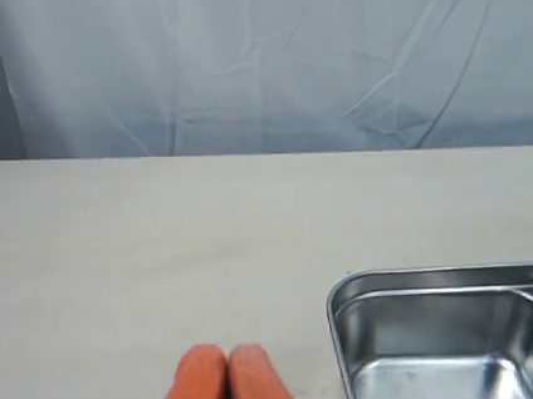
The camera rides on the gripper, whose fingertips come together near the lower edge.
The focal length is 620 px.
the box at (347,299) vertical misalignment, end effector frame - 9.8 cm down
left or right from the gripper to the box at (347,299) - right
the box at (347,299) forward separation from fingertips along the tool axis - 23.2 cm
